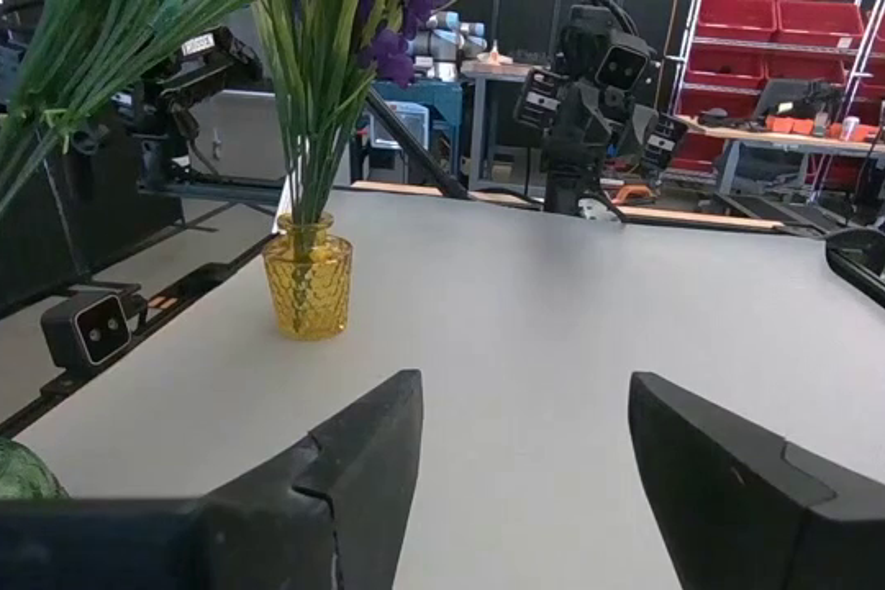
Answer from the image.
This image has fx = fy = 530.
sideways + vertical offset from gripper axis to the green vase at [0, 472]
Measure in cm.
19.3 centimetres to the left; 7.7 centimetres down.
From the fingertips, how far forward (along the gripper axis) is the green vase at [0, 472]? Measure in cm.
About 6.8 centimetres.
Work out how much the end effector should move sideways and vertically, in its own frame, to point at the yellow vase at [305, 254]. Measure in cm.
15.3 centimetres to the left; 6.4 centimetres down.
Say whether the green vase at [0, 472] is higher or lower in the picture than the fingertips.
Lower.
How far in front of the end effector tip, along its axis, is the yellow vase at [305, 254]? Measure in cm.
About 32.3 centimetres.
